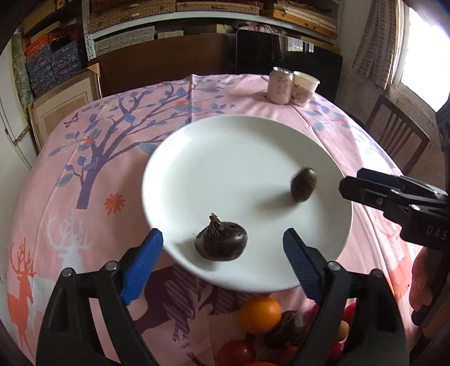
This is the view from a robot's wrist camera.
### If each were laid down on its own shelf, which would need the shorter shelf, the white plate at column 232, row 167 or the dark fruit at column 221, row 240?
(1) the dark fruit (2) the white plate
1

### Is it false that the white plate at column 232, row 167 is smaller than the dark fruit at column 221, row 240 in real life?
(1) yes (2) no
1

